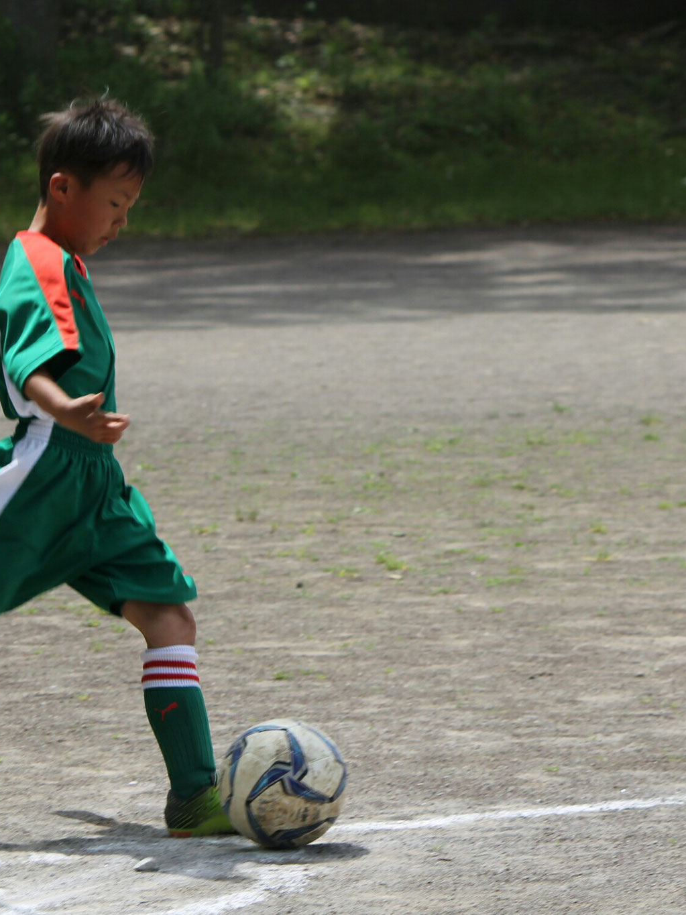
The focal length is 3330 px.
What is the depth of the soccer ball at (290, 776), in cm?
750.4
